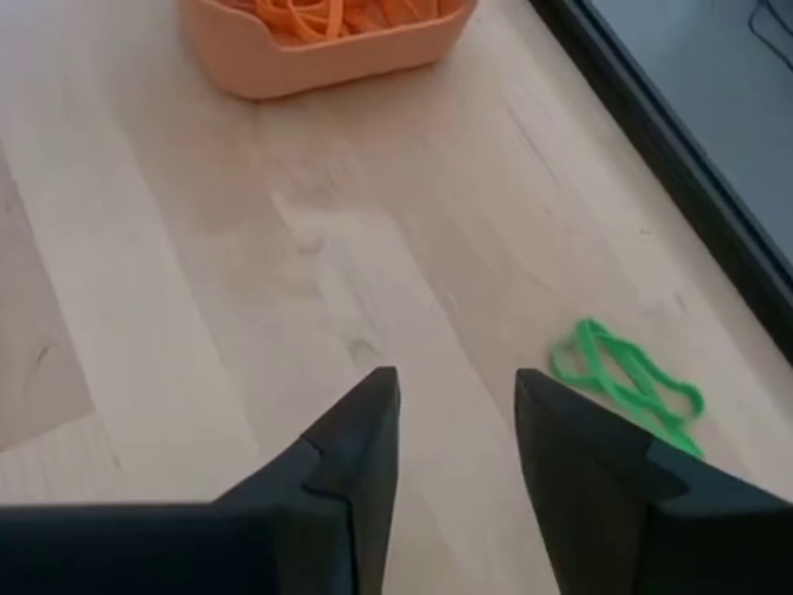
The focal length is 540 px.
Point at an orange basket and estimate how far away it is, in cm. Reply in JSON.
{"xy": [261, 68], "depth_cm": 23.4}
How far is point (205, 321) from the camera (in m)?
0.212
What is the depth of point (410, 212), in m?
0.255
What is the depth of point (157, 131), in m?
0.240
